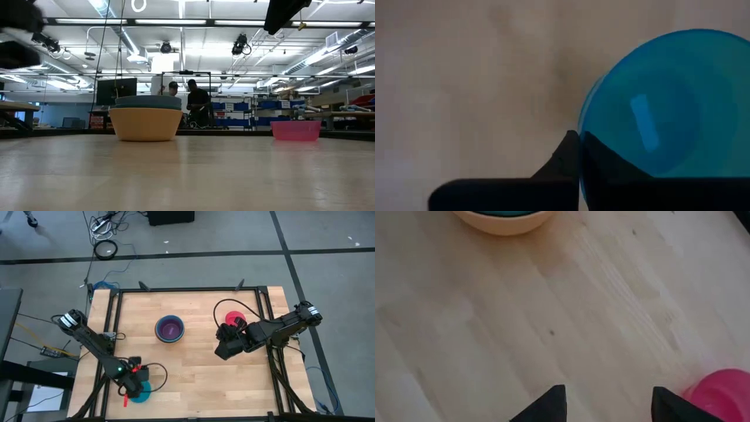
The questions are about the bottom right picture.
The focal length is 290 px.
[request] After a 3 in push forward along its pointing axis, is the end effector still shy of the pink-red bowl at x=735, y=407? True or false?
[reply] true
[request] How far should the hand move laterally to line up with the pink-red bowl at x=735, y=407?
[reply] right 17.2 cm
